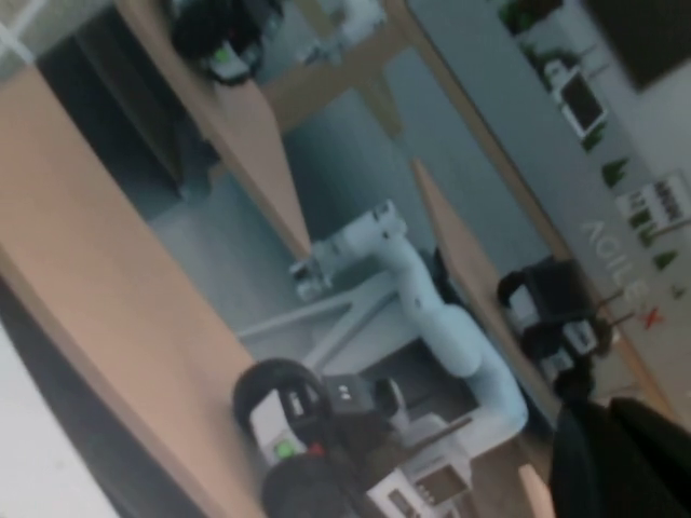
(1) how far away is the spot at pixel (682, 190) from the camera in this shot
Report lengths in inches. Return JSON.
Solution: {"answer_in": 4.7}
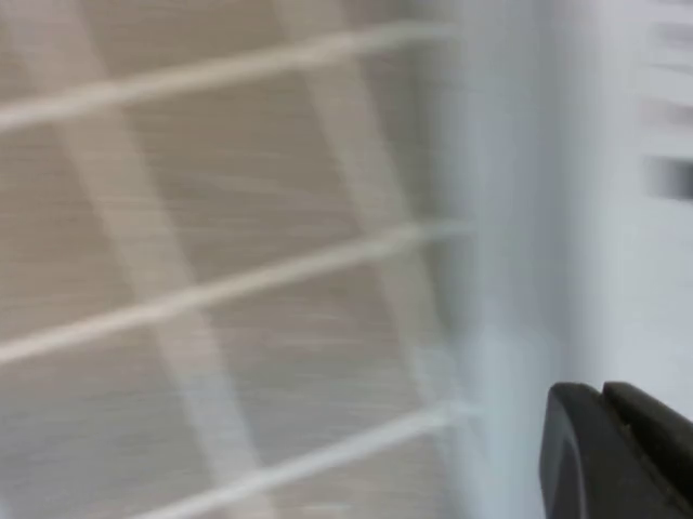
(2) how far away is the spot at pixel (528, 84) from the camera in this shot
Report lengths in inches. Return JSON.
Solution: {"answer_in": 5.8}
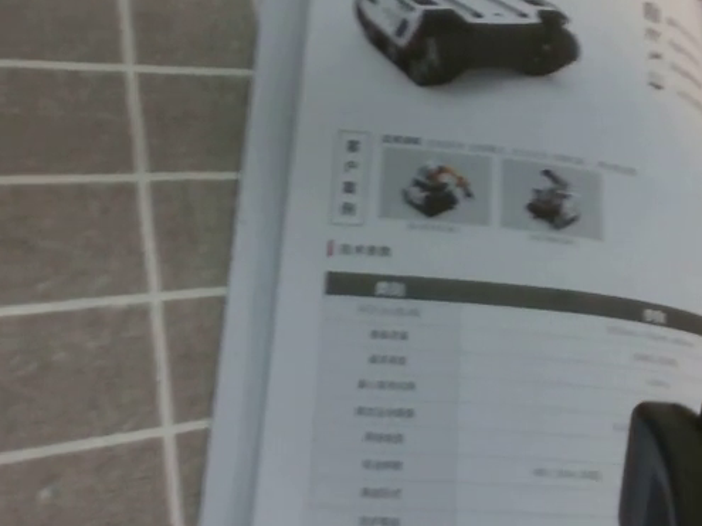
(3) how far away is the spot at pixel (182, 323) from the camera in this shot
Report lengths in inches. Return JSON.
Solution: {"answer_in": 10.4}
